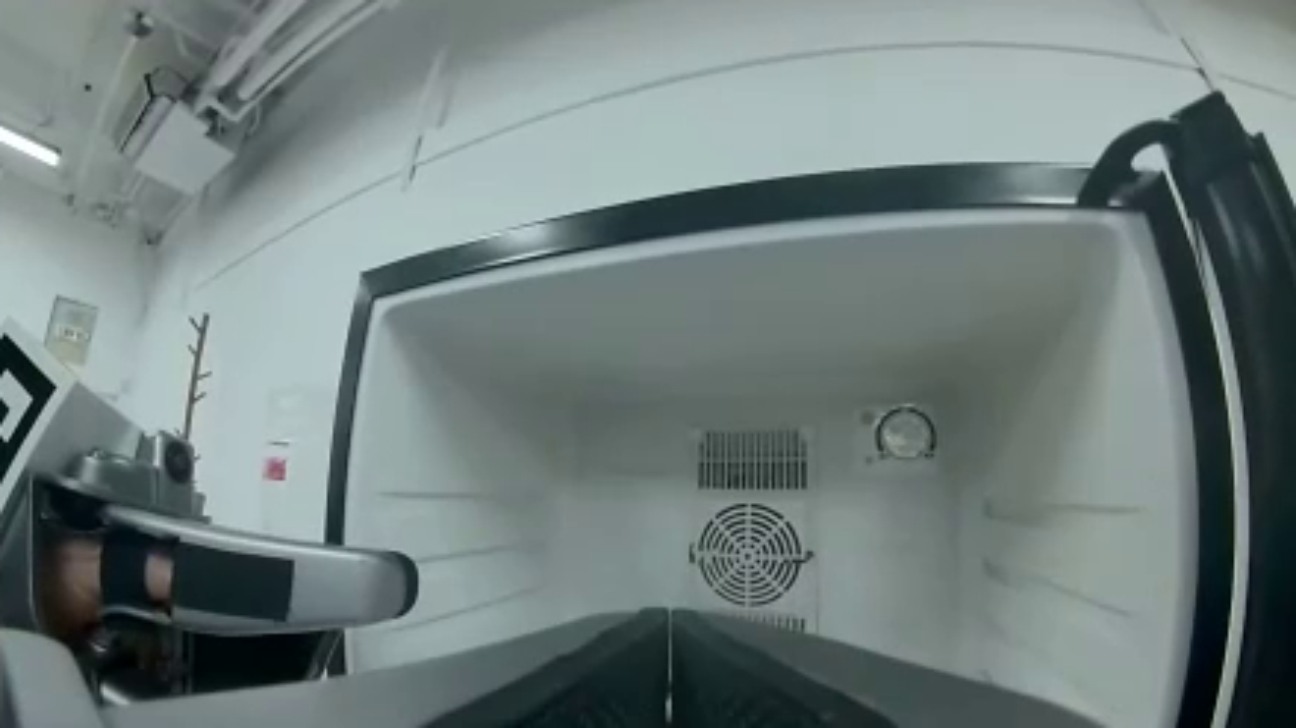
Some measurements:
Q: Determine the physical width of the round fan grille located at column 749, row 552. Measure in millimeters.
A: Roughly 80 millimeters.
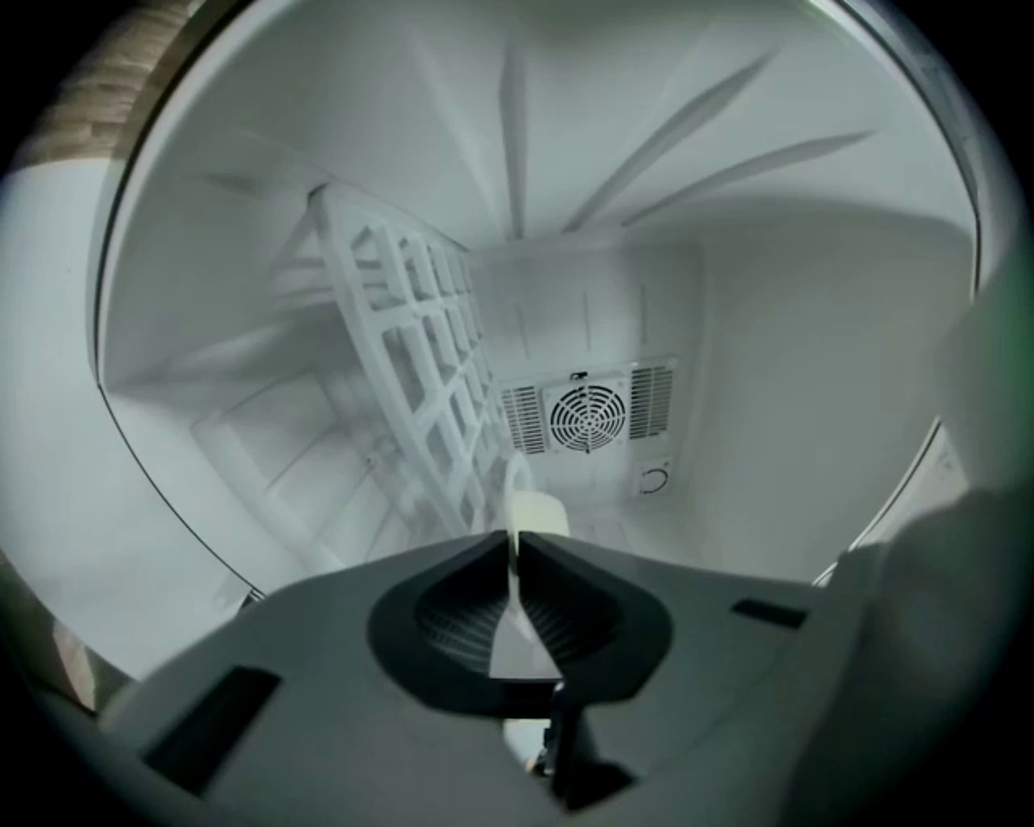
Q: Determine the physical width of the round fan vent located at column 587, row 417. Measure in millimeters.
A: Roughly 81 millimeters.
